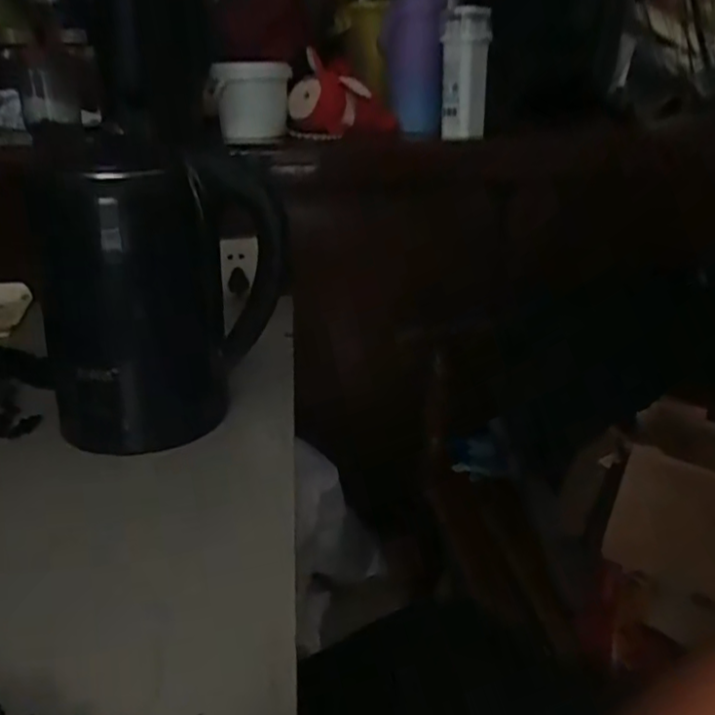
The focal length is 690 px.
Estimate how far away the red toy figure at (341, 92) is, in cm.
94.7
